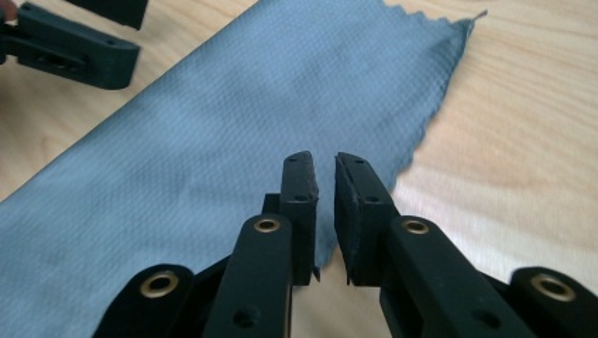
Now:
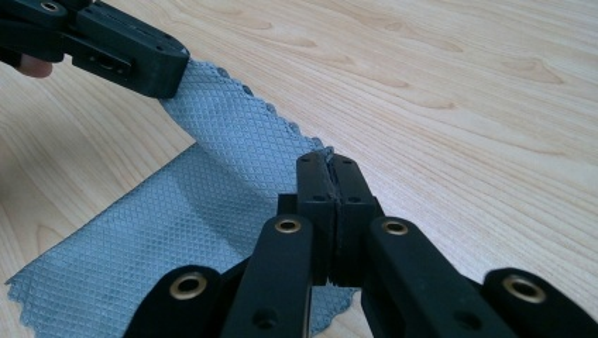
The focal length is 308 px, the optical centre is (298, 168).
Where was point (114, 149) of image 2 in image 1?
hidden
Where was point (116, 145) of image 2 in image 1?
hidden
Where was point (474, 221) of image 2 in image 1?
[520, 111]
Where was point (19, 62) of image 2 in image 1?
moved
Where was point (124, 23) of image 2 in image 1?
moved
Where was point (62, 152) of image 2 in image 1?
hidden
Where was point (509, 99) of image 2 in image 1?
out of view
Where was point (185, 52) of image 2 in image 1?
moved
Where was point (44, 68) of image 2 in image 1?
out of view
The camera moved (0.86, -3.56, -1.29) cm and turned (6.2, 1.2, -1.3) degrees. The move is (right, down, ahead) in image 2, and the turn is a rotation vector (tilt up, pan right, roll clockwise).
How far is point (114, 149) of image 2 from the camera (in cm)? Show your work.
Same point in image 1: hidden, so can't triangulate
Depth by eye ≈ 20.4 cm
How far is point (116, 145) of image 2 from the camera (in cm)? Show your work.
Same point in image 1: hidden, so can't triangulate
Depth by eye ≈ 20.7 cm
